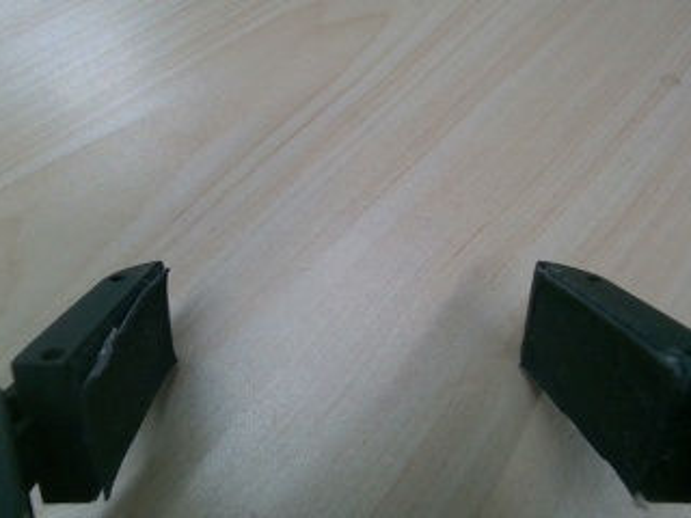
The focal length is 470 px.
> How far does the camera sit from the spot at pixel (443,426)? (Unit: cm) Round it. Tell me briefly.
Seen from the camera, the spot at pixel (443,426) lies at a depth of 10cm.
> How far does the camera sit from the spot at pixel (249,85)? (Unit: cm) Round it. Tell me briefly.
Seen from the camera, the spot at pixel (249,85) lies at a depth of 15cm.
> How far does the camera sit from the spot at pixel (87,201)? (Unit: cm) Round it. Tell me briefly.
Seen from the camera, the spot at pixel (87,201) lies at a depth of 12cm.
